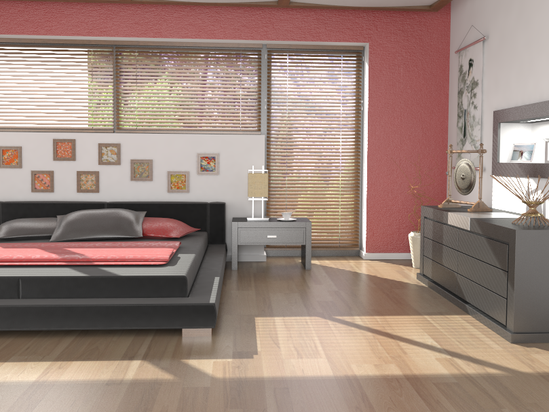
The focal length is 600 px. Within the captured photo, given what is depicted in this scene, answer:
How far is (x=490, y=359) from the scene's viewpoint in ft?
9.68

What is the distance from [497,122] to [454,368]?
2.49 meters

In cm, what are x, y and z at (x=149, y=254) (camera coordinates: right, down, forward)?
(-79, 31, 384)

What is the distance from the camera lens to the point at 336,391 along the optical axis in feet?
8.31

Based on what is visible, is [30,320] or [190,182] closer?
[30,320]

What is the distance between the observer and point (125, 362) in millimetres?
2886

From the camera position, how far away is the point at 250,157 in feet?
18.6

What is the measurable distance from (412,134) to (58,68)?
3478 millimetres

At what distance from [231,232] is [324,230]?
39.4 inches

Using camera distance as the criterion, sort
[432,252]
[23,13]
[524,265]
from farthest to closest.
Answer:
[23,13]
[432,252]
[524,265]

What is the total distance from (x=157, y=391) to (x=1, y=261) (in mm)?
1702

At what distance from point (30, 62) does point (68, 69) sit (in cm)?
39

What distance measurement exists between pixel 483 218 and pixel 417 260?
1.66 metres

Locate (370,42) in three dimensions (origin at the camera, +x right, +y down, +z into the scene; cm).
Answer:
(92, -158, 575)

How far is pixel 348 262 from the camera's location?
5.73m

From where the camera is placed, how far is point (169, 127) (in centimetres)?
589

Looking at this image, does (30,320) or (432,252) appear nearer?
(30,320)

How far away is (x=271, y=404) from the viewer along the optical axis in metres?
2.40

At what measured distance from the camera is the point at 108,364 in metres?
2.87

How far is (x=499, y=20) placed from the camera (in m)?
4.68

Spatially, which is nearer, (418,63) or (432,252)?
(432,252)

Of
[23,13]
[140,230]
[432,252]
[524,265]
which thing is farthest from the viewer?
[23,13]

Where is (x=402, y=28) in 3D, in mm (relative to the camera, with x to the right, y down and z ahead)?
(1240, -1712, 5757)
